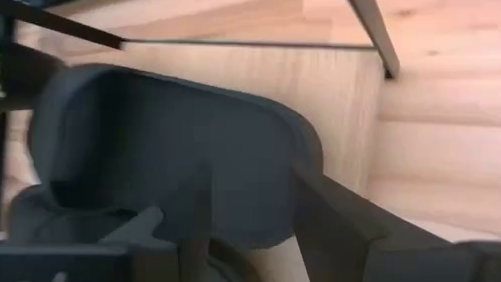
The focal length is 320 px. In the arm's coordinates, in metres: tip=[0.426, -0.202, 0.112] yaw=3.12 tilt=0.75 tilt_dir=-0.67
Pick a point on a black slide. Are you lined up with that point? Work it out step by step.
Black slide: at (176, 144)
Spot straight below the gripper: (333, 159)
Error right in the picture ≈ -0.082 m
Error up in the picture ≈ 0.007 m
Picture right, in the arm's axes = (cos(yaw), sin(yaw)) = (cos(3.12), sin(3.12)) = (-1.000, 0.022)
Picture up, in the arm's axes = (-sin(yaw), cos(yaw)) = (-0.022, -1.000)
Move = error right × picture right + error up × picture up = -0.082 × (-1.000, 0.022) + 0.007 × (-0.022, -1.000) = (0.082, -0.009) m
Target = tip + move = (0.426, -0.202) + (0.082, -0.009) = (0.508, -0.211) m
Length of the move = √(0.082² + (-0.009)²) = 0.082 m
Lined up (within 0.02 m)? 0.082 ≥ 0.02, so no
